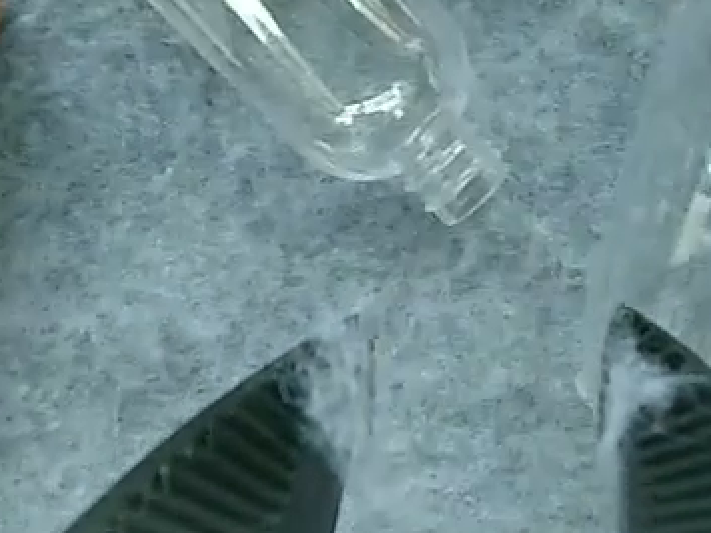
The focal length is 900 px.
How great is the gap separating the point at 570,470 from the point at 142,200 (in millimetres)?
117

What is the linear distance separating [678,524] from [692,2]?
13.8 centimetres

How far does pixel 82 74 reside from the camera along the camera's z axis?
0.200m

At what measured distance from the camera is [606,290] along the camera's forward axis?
206mm

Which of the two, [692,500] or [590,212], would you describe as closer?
[692,500]

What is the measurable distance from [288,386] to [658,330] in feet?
0.167

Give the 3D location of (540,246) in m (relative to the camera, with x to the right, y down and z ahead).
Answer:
(0.042, -0.005, 0.205)

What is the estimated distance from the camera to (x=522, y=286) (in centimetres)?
20.6

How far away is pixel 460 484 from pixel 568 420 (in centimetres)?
2.9

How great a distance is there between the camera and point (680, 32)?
7.71 inches

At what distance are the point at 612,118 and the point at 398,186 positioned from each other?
0.051 meters

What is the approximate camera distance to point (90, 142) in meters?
0.202

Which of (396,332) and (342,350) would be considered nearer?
(342,350)

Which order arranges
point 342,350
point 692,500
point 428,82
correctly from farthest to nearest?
1. point 428,82
2. point 342,350
3. point 692,500

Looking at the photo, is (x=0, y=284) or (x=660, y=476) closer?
(x=660, y=476)

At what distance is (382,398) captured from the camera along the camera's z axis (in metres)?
0.212

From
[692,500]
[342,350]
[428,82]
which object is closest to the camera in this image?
[692,500]

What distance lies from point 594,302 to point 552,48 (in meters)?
0.059

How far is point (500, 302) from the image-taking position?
20.7 cm

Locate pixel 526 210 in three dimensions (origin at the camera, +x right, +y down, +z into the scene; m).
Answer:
(0.039, -0.013, 0.203)

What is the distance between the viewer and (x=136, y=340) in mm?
210

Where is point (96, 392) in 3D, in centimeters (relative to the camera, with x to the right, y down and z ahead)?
(-5.9, 2.9, 21.2)

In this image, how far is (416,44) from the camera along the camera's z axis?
19.7cm
